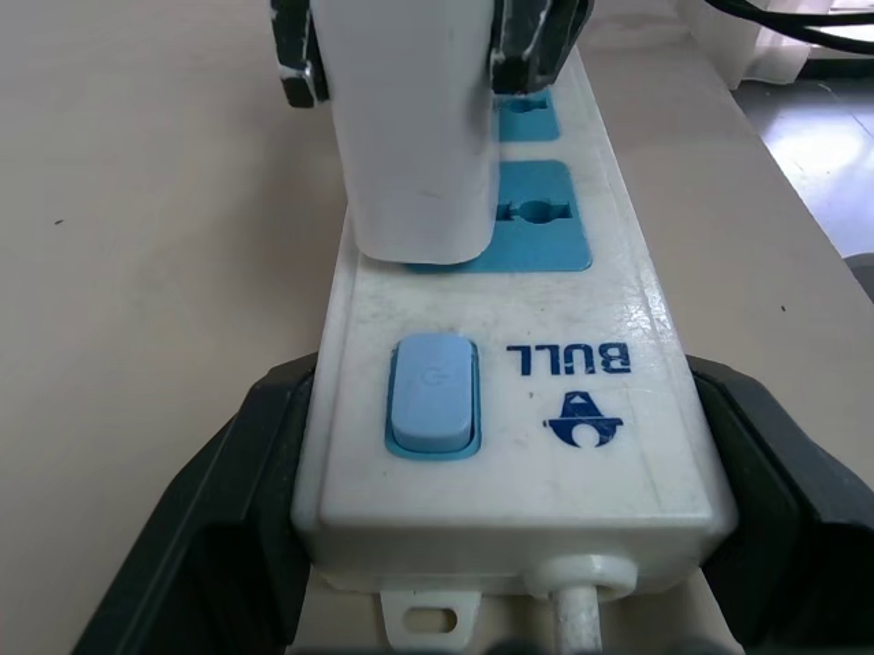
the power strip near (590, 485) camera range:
7 centimetres
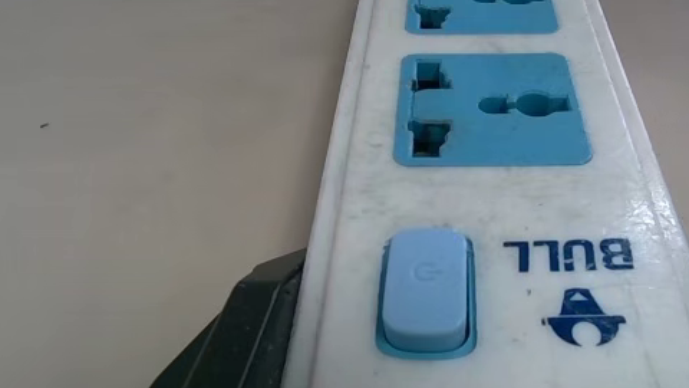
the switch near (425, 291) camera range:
7 centimetres
